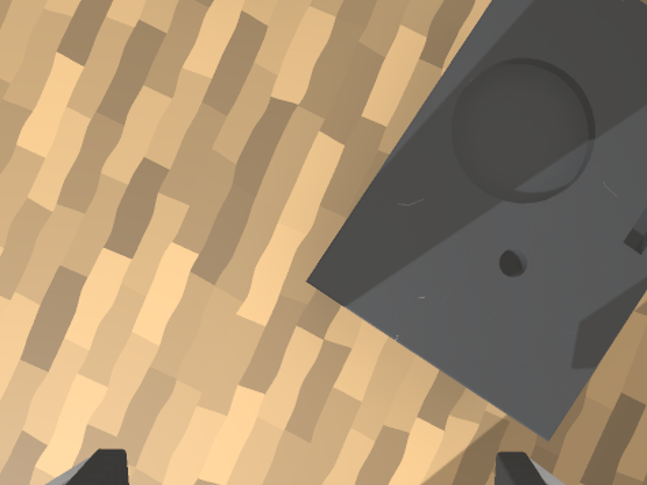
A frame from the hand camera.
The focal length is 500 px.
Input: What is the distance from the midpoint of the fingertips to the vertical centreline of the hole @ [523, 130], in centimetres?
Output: approx. 10cm
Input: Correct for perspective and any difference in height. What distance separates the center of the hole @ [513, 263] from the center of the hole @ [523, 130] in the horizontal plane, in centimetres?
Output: approx. 4cm
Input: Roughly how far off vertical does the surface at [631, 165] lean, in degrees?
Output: approx. 90°
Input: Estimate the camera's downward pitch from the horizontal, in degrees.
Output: approx. 86°
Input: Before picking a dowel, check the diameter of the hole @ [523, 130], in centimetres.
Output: approx. 4cm
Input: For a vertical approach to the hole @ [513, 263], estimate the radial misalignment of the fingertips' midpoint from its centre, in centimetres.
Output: approx. 7cm
